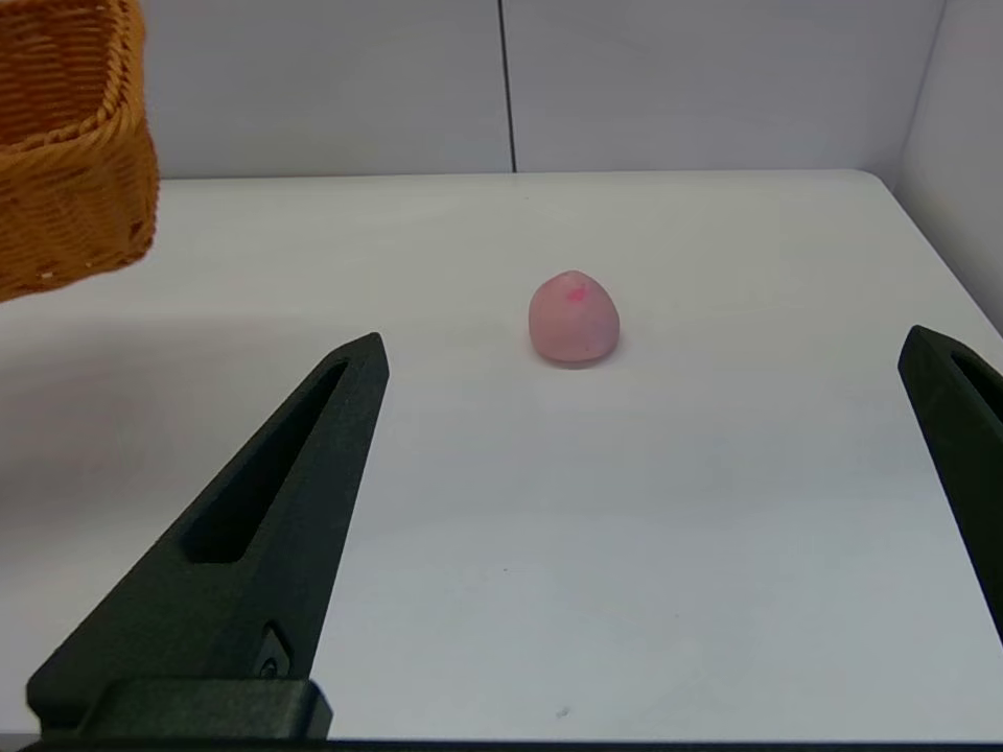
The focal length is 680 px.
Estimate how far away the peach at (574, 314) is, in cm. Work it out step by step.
Physical size ≈ 6.0 cm
Edge pixels: (574, 271), (574, 368)
Size in the image = 368 - 271 = 97 px
Depth = focal length * physical size / size in the image = 680 * 6.0 / 97 = 42.1 cm
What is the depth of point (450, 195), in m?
0.65
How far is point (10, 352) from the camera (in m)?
0.46
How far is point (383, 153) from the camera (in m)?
0.68
